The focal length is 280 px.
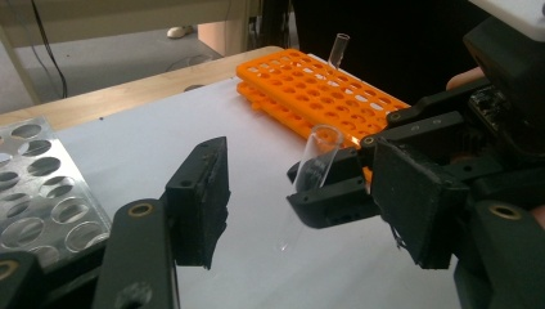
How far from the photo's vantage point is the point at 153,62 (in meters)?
1.90

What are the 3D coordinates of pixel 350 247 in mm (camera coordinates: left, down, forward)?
(-71, 85, 253)

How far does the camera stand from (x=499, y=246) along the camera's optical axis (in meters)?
0.06

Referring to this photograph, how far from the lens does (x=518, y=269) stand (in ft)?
0.16

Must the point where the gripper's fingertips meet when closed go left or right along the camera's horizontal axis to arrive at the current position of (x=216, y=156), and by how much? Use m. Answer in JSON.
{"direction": "left", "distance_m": 0.027}

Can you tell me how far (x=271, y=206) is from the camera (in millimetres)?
277

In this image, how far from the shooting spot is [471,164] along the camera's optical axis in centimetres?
11.2

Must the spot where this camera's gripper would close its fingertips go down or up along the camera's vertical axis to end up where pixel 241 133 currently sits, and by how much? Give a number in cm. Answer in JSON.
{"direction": "up", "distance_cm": 2.9}

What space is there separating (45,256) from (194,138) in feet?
0.68

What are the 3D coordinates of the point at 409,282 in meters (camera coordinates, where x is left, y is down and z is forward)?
(-0.116, 0.109, 0.235)

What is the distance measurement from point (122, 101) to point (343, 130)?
0.32 metres

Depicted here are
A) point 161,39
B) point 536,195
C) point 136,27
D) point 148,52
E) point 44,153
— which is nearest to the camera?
point 536,195

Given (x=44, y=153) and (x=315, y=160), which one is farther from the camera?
(x=44, y=153)

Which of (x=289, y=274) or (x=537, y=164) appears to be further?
(x=289, y=274)

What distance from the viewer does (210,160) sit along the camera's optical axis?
0.09 meters

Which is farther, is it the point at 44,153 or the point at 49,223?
the point at 44,153

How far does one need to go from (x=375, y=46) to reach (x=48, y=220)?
45.97 inches

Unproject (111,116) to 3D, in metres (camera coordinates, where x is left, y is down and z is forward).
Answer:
(0.202, -0.048, 0.348)

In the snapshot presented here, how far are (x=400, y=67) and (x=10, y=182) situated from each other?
112.6 cm

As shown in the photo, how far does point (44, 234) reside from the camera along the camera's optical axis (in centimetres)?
15.3

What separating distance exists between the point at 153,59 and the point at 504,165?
7.049 feet

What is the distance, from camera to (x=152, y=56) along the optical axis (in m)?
1.97

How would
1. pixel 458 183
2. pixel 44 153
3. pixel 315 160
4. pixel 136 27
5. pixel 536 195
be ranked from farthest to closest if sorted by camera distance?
pixel 136 27 > pixel 44 153 > pixel 315 160 > pixel 536 195 > pixel 458 183

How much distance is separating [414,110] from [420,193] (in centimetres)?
9.0

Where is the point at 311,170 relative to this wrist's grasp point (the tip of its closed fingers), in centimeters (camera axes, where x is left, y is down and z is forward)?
(-1.0, 0.6, 3.0)

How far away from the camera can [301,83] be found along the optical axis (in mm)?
368

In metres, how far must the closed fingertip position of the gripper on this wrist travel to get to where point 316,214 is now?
0.04
